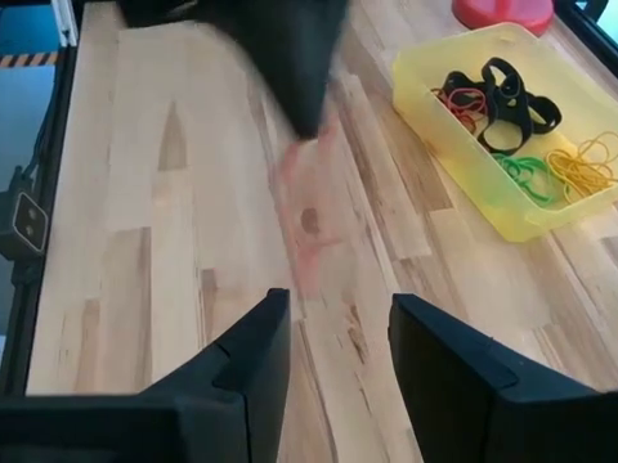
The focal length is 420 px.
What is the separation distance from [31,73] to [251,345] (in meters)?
2.286

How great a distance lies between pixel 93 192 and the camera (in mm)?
423

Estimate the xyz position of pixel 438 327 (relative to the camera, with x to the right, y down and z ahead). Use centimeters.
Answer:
(2.5, 1.9, 8.1)

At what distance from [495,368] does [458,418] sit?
1.1cm

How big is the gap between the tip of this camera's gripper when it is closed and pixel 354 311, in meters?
0.265

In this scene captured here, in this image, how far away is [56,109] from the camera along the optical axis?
0.486 meters

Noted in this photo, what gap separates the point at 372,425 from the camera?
316 millimetres

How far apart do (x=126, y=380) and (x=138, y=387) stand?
1.2 centimetres

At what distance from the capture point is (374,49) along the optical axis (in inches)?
23.00

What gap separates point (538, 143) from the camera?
49.3 centimetres

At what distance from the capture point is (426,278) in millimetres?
389

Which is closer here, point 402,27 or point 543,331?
point 543,331

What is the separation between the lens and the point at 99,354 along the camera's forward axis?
1.093 ft

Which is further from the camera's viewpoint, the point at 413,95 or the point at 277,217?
the point at 413,95

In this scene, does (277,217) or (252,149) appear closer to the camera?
(277,217)

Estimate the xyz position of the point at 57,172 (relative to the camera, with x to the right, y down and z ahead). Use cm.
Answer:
(-26.4, -6.1, 43.4)

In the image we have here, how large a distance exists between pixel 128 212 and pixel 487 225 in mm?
361

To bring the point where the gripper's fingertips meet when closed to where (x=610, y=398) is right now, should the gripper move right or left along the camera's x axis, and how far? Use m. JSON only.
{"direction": "right", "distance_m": 0.018}

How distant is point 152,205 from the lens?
1.370 feet

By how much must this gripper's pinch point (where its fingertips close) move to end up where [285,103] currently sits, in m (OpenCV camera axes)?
(-0.021, -0.077, 0.080)

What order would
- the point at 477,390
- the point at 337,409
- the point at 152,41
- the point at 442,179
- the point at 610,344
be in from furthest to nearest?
the point at 152,41, the point at 442,179, the point at 610,344, the point at 337,409, the point at 477,390

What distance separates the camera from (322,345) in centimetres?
34.8

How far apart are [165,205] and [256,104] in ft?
0.578

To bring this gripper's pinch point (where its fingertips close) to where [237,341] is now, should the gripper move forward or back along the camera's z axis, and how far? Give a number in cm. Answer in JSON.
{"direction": "back", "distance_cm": 3.4}

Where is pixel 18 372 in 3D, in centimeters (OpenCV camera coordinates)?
(-22.6, 11.0, 32.0)

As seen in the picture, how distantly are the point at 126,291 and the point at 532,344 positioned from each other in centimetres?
35.5

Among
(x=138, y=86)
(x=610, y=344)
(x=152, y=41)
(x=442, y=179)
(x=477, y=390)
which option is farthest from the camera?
(x=152, y=41)
